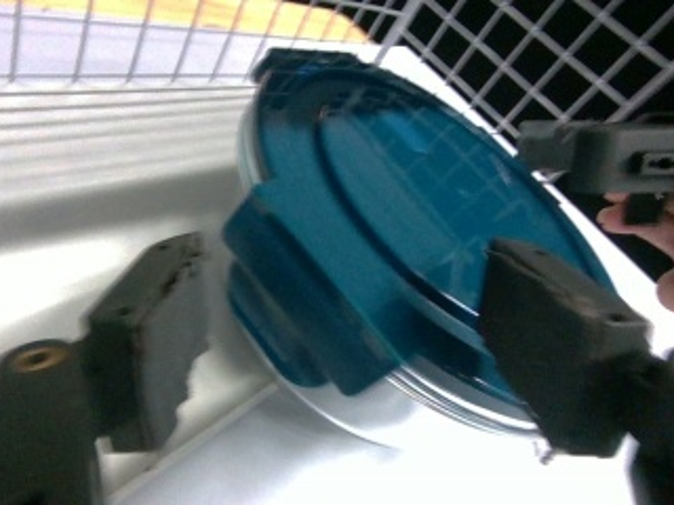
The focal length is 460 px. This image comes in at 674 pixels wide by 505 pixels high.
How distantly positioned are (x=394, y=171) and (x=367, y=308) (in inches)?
3.04

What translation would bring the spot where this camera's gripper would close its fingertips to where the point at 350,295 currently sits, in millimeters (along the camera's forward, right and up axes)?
(-26, 2, -1)

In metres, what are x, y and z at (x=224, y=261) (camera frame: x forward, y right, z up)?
(0.173, -0.043, -0.004)

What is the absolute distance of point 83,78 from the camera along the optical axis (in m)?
0.196

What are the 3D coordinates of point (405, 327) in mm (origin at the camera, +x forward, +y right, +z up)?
(93, 13, -15)

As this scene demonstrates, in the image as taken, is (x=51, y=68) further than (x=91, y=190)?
Yes

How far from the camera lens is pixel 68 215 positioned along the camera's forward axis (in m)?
0.149

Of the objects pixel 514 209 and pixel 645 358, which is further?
pixel 514 209

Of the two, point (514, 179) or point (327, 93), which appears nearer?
point (327, 93)

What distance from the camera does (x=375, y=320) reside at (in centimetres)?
8.7

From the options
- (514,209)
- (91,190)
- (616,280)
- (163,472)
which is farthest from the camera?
(616,280)

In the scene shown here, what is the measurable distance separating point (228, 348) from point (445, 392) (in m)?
0.081

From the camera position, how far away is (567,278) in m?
0.086

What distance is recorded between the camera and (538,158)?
0.211m

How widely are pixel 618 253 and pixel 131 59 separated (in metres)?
0.457

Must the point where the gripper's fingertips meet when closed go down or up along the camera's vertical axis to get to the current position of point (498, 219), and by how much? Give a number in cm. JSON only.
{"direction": "up", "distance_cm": 2.0}

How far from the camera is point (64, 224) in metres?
0.146

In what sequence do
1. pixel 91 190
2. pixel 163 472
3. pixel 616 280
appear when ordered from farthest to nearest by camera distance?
pixel 616 280
pixel 91 190
pixel 163 472

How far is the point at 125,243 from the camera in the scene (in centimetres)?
15.4

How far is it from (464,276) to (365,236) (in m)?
0.035

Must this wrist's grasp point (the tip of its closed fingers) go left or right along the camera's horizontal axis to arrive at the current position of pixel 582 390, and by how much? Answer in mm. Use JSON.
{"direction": "right", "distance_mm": 37}

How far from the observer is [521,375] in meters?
0.089

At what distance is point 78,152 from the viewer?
0.168 m

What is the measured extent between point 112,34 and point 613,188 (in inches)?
9.84

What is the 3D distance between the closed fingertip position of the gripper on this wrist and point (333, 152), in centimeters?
4.1

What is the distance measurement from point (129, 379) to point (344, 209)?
0.061m

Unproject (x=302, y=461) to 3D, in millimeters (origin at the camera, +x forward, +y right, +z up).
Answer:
(157, -12, -72)
